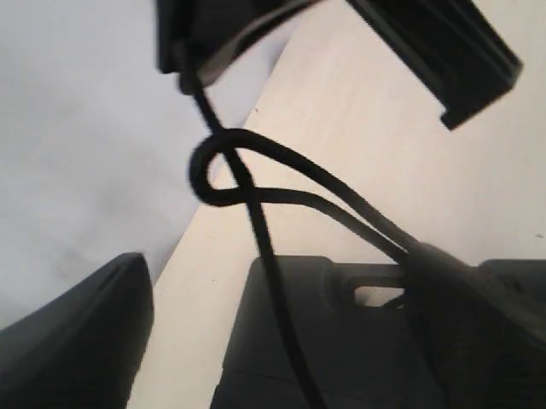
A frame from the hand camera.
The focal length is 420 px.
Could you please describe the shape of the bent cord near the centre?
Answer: A narrow, rounded loop
Is the case near (342,340) or the spot at pixel (426,178) the nearer one?
Answer: case near (342,340)
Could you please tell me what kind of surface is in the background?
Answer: A plain, pale surface
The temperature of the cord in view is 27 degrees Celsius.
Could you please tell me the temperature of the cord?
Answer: The cord's temperature is 27 degrees Celsius.
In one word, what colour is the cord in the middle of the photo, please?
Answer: Black
